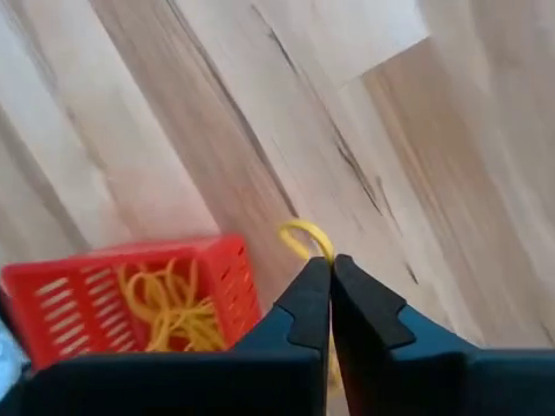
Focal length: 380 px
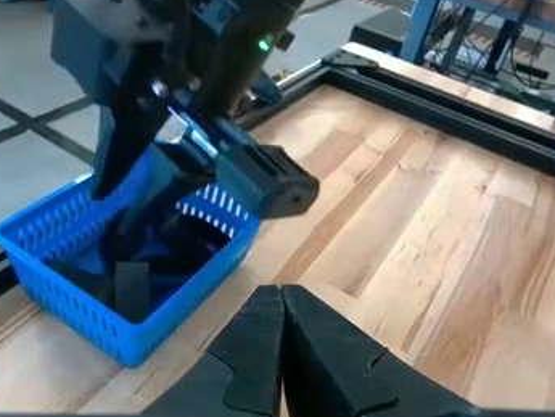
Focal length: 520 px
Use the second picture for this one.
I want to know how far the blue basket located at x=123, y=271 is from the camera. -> 304 mm, roughly.
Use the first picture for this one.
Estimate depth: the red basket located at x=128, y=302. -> The red basket located at x=128, y=302 sits about 227 mm away.
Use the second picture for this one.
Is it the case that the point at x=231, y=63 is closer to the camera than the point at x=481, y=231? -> yes
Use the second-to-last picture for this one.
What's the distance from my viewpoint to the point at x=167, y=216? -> Close to 212 mm.
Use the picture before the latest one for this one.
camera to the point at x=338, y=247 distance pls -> Roughly 186 mm.
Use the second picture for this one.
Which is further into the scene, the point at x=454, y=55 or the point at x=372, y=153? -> Looks like the point at x=454, y=55.
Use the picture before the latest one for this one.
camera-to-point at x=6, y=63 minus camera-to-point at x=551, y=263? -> My estimate is 57 mm.
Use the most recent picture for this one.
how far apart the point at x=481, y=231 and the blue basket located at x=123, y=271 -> I get 333 mm.
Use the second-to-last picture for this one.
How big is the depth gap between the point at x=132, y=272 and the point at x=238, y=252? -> The point at x=132, y=272 is 35 mm farther back.
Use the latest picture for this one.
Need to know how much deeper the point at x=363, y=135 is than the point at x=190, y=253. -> Looks like 235 mm.
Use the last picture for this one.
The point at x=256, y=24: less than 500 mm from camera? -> yes
